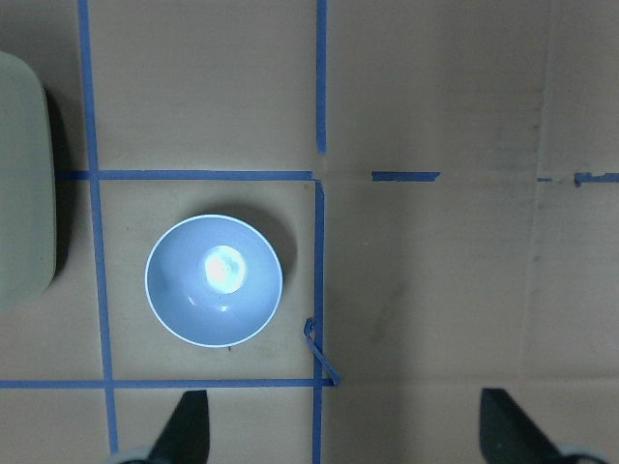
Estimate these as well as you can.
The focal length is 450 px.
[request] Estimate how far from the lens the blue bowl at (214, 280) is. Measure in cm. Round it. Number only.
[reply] 49
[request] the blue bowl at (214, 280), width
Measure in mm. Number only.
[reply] 136
